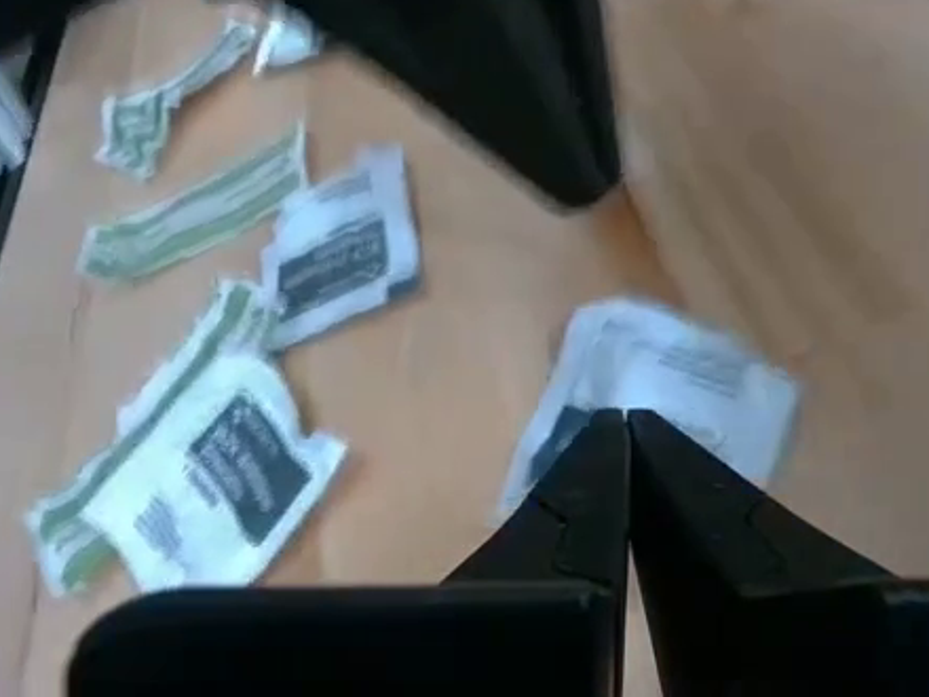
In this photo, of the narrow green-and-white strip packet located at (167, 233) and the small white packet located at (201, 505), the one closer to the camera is the small white packet.
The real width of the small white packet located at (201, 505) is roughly 54 millimetres.
